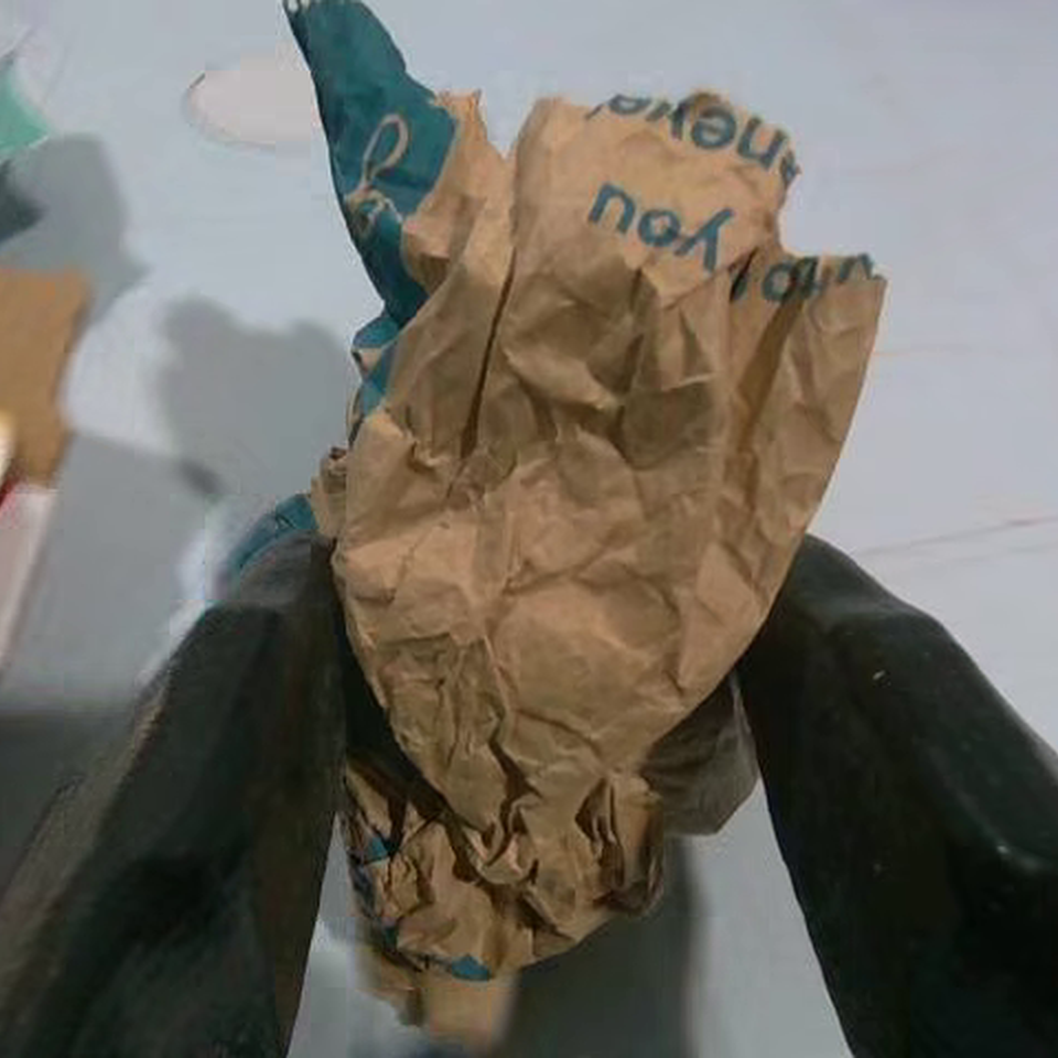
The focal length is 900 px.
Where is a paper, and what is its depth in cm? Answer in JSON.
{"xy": [611, 391], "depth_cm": 7.6}
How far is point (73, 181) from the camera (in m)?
0.191
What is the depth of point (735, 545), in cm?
7.6
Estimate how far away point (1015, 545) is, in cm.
14.9
